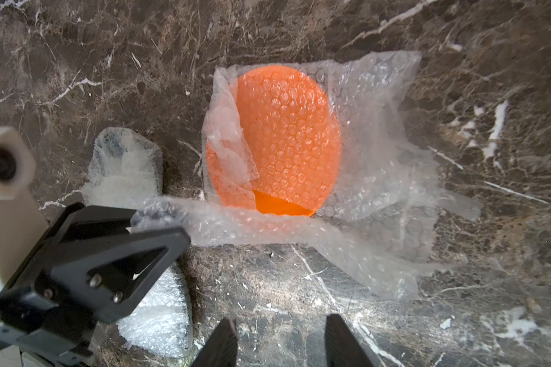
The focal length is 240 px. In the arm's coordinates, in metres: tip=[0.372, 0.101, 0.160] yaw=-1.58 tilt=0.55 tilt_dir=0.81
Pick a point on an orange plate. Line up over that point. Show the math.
Orange plate: pixel (289, 123)
Going straight down, the gripper lands at: (344, 236)
Error right in the image ≈ -0.052 m
Error up in the image ≈ 0.102 m
Image right, in the arm's axes = (cos(yaw), sin(yaw)) = (cos(-1.58), sin(-1.58)) = (-0.009, -1.000)
Image up, in the arm's axes = (-sin(yaw), cos(yaw)) = (1.000, -0.009)
Move = error right × image right + error up × image up = -0.052 × (-0.009, -1.000) + 0.102 × (1.000, -0.009) = (0.102, 0.051) m
New position = tip + move = (0.372, 0.101) + (0.102, 0.051) = (0.474, 0.152) m
Distance to move = √(0.102² + 0.051²) = 0.114 m
Lined up already (within 0.02 m)? 0.114 ≥ 0.02, so no
